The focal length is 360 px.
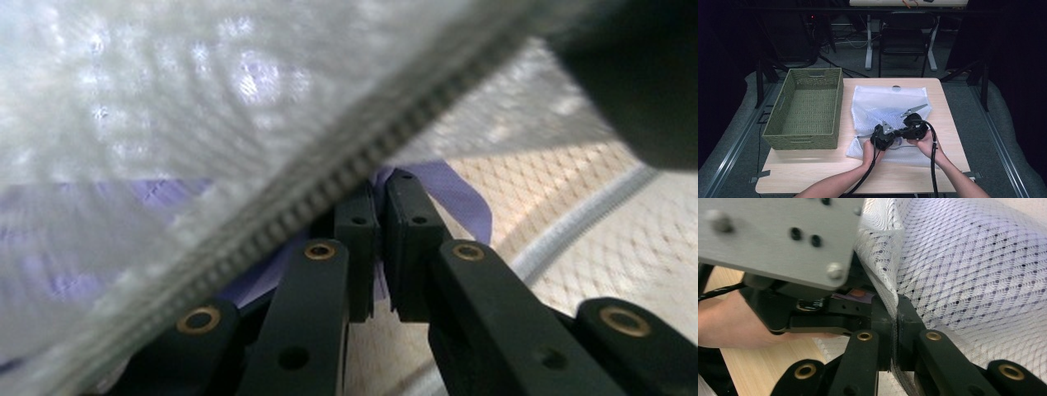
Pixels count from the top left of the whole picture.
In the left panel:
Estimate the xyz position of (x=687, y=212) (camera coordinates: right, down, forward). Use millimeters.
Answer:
(139, 6, 146)

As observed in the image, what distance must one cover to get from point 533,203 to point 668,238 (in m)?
0.05

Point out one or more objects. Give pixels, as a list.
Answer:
- zipper (329, 187)

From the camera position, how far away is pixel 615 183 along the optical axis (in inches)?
6.06

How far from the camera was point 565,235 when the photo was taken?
0.459 ft

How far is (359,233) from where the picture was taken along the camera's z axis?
0.263 ft

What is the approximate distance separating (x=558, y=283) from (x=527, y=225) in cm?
2.5

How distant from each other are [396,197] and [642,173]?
13.7cm

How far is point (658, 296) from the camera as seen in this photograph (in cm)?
12.7

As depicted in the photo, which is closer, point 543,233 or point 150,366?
point 150,366

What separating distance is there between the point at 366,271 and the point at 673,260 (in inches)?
5.13

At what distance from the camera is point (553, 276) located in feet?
0.42

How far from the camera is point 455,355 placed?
66 mm

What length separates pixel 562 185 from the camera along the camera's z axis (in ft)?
0.50

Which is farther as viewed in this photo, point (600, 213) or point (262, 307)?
point (600, 213)

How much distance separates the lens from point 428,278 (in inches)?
3.05

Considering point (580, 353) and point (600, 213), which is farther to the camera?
point (600, 213)

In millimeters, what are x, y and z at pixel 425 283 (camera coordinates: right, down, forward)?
(17, 19, 80)
